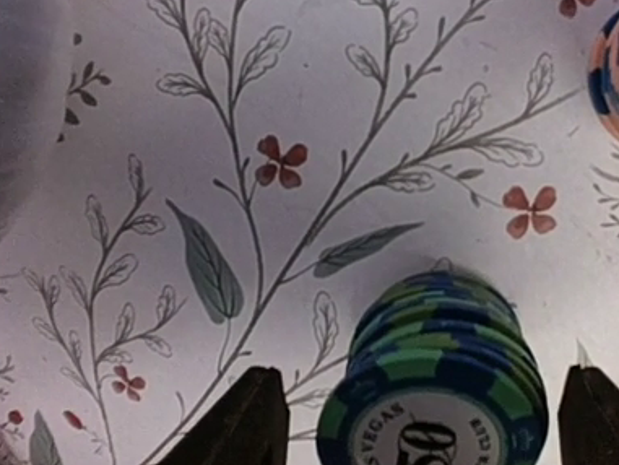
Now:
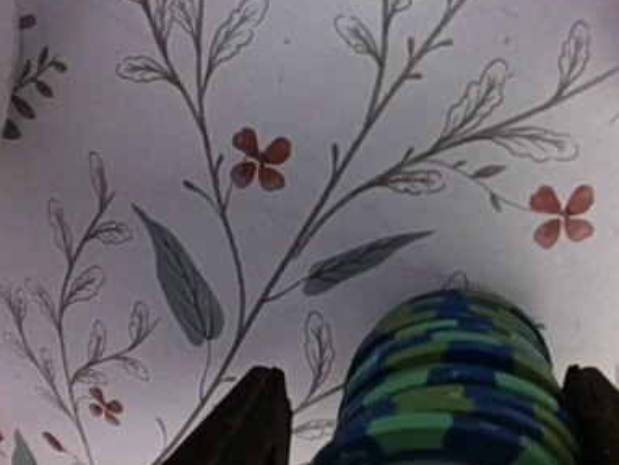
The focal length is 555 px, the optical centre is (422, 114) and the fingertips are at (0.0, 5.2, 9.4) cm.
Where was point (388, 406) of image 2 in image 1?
[392, 348]
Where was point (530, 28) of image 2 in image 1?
[505, 58]
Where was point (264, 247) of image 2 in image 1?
[281, 236]
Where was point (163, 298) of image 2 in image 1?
[190, 281]
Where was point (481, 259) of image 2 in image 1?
[463, 246]
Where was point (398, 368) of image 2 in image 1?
[397, 324]
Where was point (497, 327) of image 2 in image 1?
[476, 297]
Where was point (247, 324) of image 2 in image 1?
[264, 303]
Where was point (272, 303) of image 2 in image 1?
[286, 284]
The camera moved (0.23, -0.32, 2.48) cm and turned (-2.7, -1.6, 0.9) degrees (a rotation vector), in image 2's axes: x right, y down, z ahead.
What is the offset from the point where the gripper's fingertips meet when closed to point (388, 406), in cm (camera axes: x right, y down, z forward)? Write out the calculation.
Same point in image 1: (392, 348)
Lens distortion: too large to triangulate
Estimated depth ≈ 6.7 cm
Right of the camera ≈ -0.5 cm
Down from the camera ≈ 3.9 cm
Offset = (right, down, depth) - fingertips = (-0.5, 3.9, 6.7) - (0.0, 5.2, 9.4) = (-0.5, -1.3, -2.7) cm
Is that point where the fingertips would close? no
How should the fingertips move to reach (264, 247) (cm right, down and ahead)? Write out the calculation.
Same point in image 1: (281, 236)
Lens distortion: small
With the camera's turn undone = (281, 236) rotated by (2.7, 1.6, -0.9) degrees = (300, 210)
Disparity in y = 210 - 247 = -37 px
Pixels from centre = 210 - 114 = 96 px
Depth = (focal length * move down - pixels from centre * move ahead) / disparity = (555 * (-0.32) - 96 * 2.48) / (-37) = (-177.6 - 238.08) / (-37) = -415.68 / (-37) = 11.2 cm
Right of the camera ≈ -3.4 cm
Down from the camera ≈ 2.8 cm
Offset = (right, down, depth) - fingertips = (-3.4, 2.8, 11.2) - (0.0, 5.2, 9.4) = (-3.4, -2.4, 1.8) cm
Is that point where the fingertips would close? no
